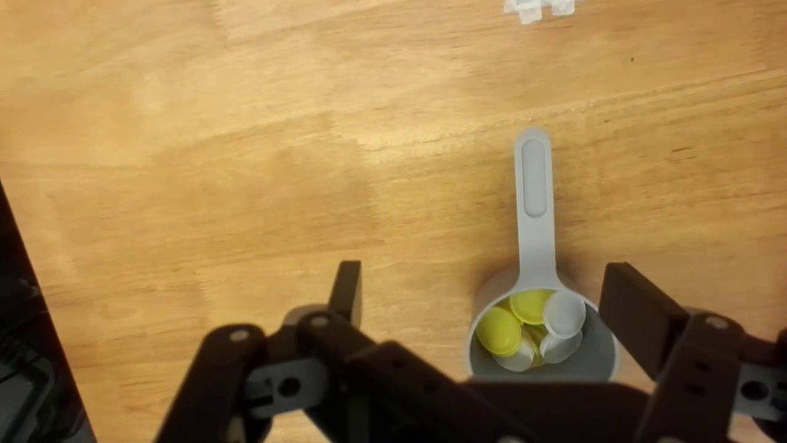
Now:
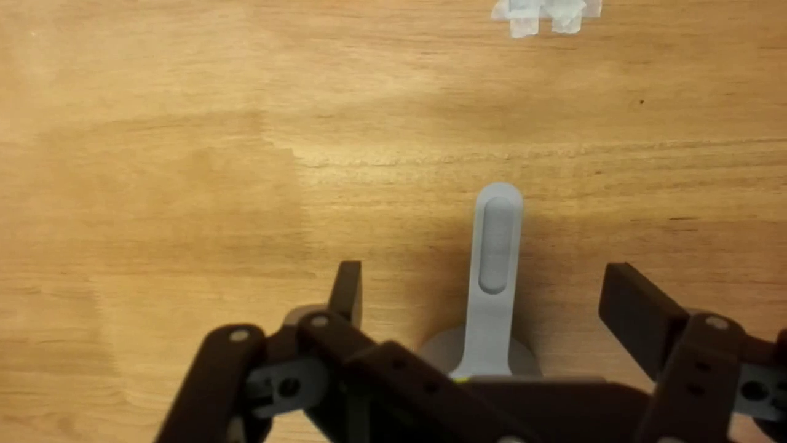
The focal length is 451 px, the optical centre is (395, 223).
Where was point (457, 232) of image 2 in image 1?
[498, 188]
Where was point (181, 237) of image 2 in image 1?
[270, 225]
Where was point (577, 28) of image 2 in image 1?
[572, 10]
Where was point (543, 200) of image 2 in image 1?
[564, 151]
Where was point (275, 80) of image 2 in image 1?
[339, 85]
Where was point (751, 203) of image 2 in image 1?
[736, 128]
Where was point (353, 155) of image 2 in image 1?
[406, 136]
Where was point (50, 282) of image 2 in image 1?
[164, 279]
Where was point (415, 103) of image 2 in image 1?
[451, 87]
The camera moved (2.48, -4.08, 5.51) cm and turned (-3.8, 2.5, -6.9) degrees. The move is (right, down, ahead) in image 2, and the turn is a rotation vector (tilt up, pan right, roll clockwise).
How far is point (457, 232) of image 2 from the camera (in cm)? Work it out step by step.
In image 1: (498, 188)
Lens distortion: small
Without the rotation = (498, 188) rotated by (3.8, -2.5, 6.9) degrees = (483, 170)
Shift in y = 170 − 232 = -62 px
Pixels from centre = 170 − 223 = -53 px
Depth = (focal length × move down − pixels from centre × move ahead) / shift = (451 × (-4.08) − (-53) × 5.51) / (-62) = (-1840.08 − (-292.03)) / (-62) = -1548.05 / (-62) = 25.0 cm
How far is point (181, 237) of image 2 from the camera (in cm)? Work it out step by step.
In image 1: (270, 225)
Lens distortion: small
Without the rotation = (270, 225) rotated by (3.8, -2.5, 6.9) degrees = (251, 178)
Shift in x = 251 − 181 = 70 px
Pixels from centre = 251 − 395 = -144 px
Depth = (focal length × move right − pixels from centre × move ahead) / shift = (451 × 2.48 − (-144) × 5.51) / 70 = (1118.48 − (-793.44)) / 70 = 1911.92 / 70 = 27.3 cm
